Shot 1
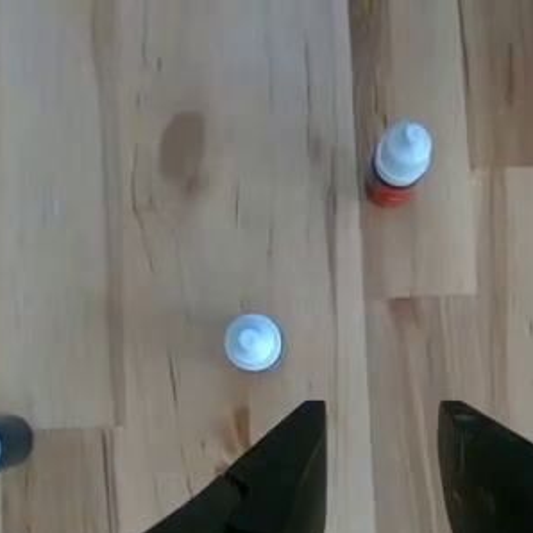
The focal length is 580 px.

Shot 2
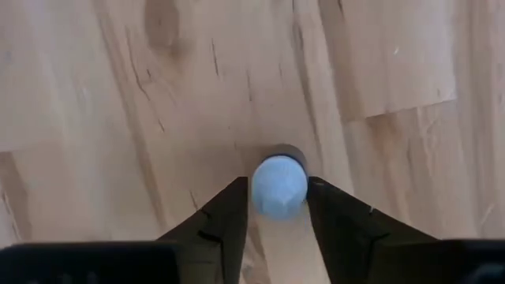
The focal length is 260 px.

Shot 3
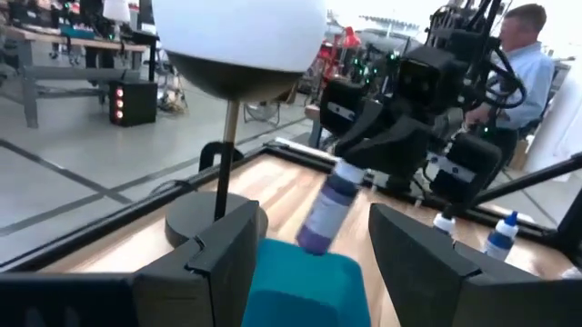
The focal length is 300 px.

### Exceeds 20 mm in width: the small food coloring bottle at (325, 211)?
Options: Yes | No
Yes

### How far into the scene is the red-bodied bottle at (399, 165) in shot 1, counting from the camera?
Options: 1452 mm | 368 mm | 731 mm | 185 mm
185 mm

